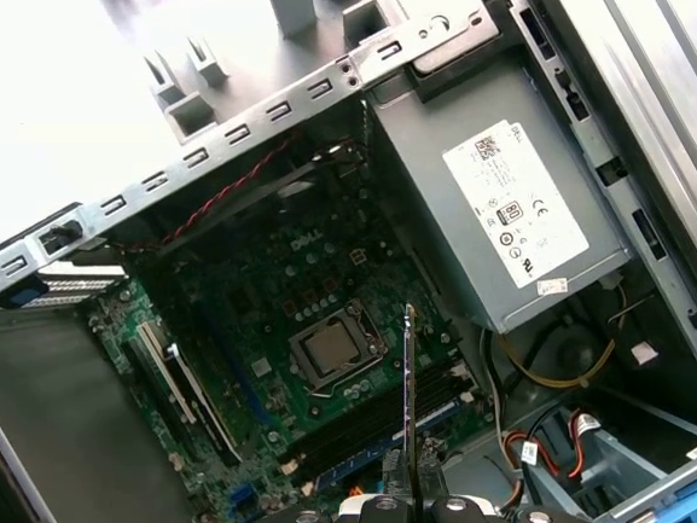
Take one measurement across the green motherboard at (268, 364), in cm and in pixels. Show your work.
Real span ~ 24.4 cm
Edge pixels: (149, 423), (427, 286)
Span in pixels = sqrt((427 - 149)**2 + (423 - 286)**2) = 310 px
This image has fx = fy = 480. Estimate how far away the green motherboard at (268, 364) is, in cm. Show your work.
Distance = focal length * real span / span in pixels = 480 * 24.4 / 310 = 37.8 cm
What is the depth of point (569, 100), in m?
0.23
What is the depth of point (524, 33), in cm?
23.0
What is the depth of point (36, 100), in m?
0.39
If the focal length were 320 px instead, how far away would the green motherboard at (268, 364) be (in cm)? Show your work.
Distance = focal length * real span / span in pixels = 320 * 24.4 / 310 = 25.2 cm
